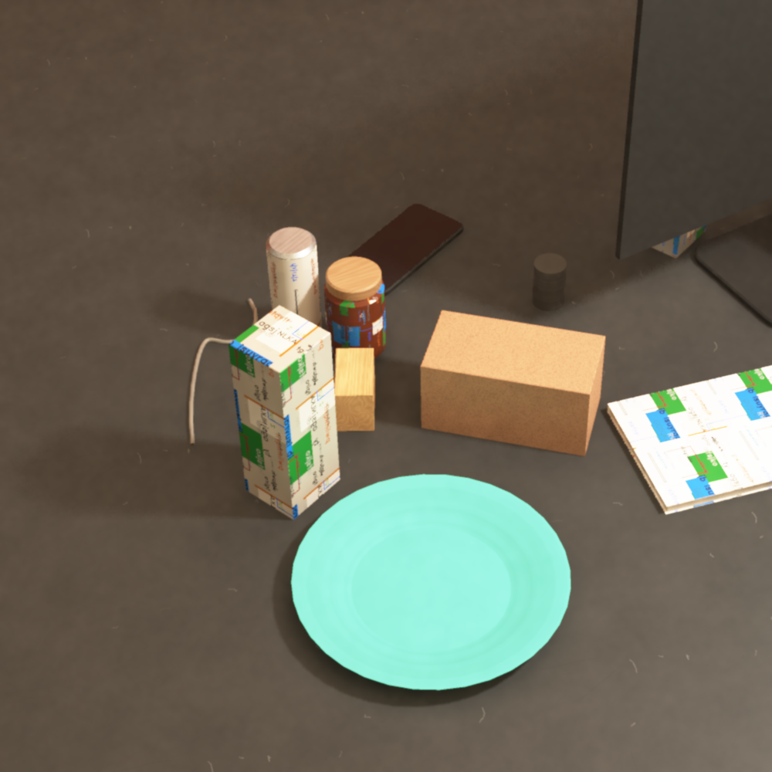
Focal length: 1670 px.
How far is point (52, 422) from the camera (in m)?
1.764
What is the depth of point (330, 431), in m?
1.636
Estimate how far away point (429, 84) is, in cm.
221.1
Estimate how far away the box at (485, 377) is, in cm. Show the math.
True size ≈ 18.6 cm
Edge pixels: (421, 367), (599, 397)
Size in the image = sqrt((599 - 421)^2 + (397 - 367)^2) = 181 px
Depth = focal length * true size / size in the image = 1670 * 18.6 / 181 = 171.6 cm
